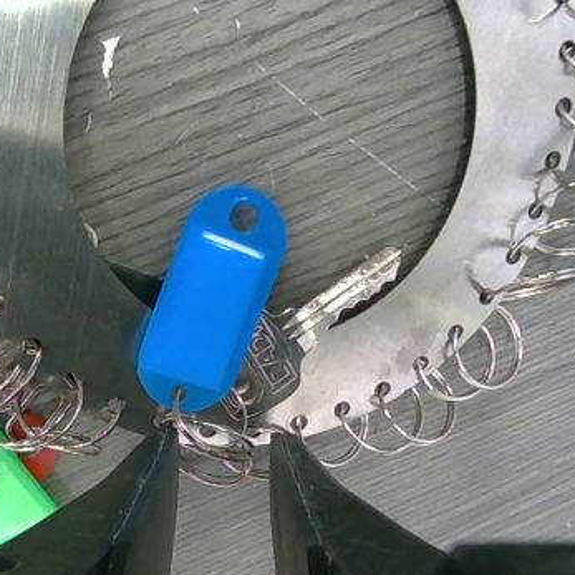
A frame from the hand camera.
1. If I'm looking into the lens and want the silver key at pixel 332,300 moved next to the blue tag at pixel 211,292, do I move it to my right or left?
right
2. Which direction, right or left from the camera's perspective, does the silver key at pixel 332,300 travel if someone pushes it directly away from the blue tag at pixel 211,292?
right
